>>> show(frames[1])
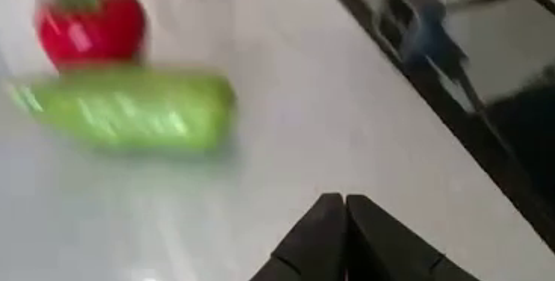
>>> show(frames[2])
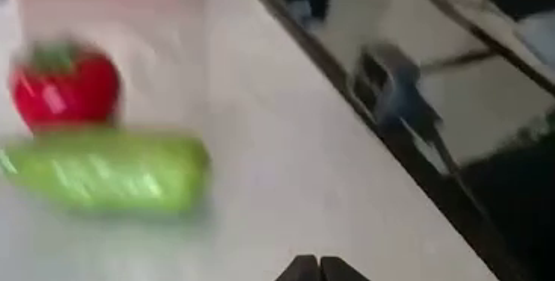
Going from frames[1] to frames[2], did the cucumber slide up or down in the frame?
down
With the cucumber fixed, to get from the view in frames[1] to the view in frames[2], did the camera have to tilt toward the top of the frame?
yes
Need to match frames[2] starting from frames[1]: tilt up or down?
up
